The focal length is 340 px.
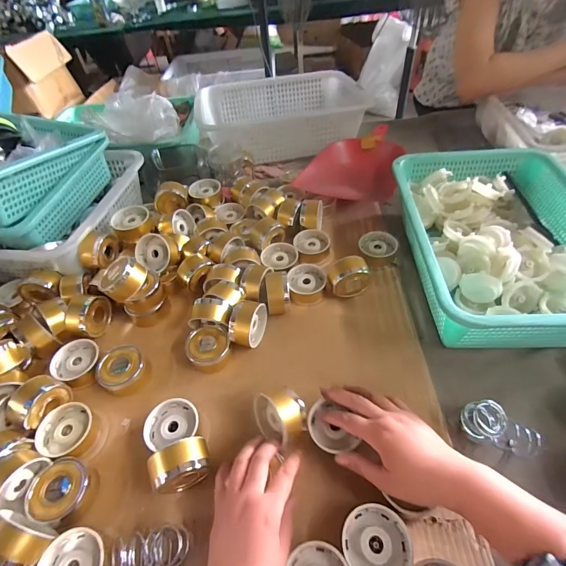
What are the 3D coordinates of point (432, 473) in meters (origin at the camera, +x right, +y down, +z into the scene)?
(0.146, 0.186, 0.335)

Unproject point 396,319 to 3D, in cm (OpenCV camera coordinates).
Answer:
(18.1, 5.8, 54.6)

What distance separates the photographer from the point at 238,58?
2358mm

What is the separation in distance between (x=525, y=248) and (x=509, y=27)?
25.26 inches

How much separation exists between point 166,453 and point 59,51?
8.322 feet

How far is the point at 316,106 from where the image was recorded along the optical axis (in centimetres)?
101.8

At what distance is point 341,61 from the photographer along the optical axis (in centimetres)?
246.6

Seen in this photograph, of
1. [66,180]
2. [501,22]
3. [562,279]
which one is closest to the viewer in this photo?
[562,279]

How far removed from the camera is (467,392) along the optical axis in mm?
470

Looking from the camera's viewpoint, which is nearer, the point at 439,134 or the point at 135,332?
the point at 135,332

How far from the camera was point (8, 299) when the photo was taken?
2.026ft

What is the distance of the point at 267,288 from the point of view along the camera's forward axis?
1.713 ft

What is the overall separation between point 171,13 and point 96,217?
2213 mm

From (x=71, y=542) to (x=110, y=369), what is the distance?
197mm

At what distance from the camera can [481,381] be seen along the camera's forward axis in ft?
1.577

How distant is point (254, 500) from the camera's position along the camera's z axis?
33.4cm

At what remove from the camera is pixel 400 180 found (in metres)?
0.602

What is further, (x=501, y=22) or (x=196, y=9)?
(x=196, y=9)

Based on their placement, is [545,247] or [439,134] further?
[439,134]

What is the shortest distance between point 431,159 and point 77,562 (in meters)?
0.783

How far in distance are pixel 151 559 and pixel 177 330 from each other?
11.70 inches

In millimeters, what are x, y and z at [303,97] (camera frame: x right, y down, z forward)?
(59, -549, 1009)

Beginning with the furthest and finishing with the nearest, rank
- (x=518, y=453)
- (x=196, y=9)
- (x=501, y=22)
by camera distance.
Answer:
(x=196, y=9), (x=501, y=22), (x=518, y=453)
